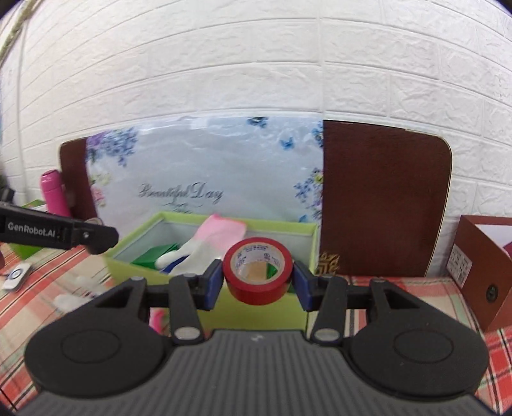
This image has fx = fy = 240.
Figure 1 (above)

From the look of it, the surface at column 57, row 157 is 49.4 centimetres from the camera.
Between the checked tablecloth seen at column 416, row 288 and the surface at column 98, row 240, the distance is 41.7 centimetres.
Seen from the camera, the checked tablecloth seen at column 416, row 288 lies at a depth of 30.2 centimetres.
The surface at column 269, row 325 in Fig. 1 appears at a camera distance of 23.6 centimetres.
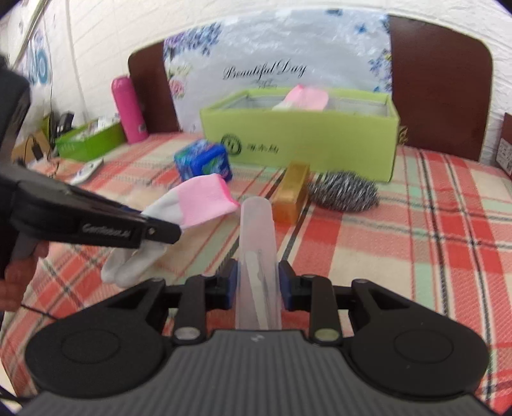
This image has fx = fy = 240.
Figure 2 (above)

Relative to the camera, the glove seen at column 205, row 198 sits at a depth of 22.3 centimetres.
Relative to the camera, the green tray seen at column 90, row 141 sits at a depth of 49.9 centimetres.
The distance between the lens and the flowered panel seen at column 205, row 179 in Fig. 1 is 37.6 centimetres.
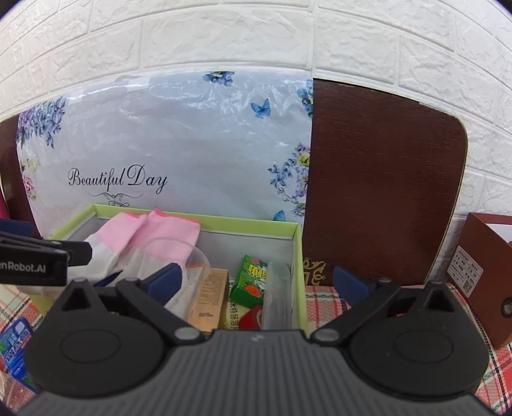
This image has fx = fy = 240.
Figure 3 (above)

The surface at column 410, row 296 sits 7.3 centimetres from the camera.
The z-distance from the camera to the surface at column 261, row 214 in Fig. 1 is 37.3 centimetres.
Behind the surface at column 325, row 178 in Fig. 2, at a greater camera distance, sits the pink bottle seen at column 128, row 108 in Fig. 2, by 29.0 centimetres.
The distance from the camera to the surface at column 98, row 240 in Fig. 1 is 14.7 centimetres.
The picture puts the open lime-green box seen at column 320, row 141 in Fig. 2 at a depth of 28.5 centimetres.
